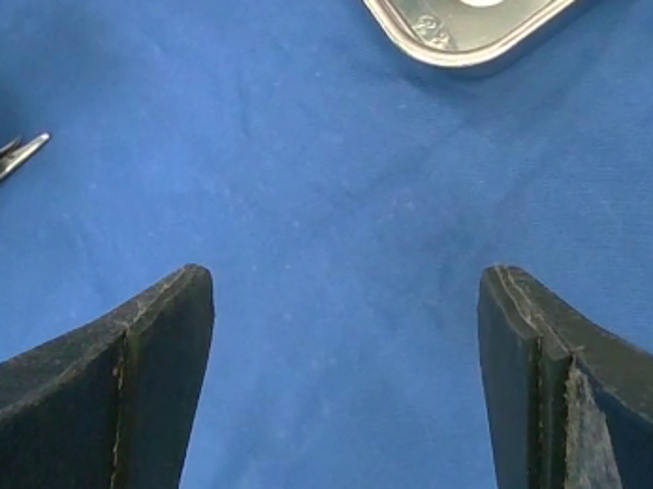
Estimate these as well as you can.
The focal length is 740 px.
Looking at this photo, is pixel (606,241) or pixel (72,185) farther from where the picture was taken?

pixel (72,185)

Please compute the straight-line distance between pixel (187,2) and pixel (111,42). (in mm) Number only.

38

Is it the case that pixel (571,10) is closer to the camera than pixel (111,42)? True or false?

true

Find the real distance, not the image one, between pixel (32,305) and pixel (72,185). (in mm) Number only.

54

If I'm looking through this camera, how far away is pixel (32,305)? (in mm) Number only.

326

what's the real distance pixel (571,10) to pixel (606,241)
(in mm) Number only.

83

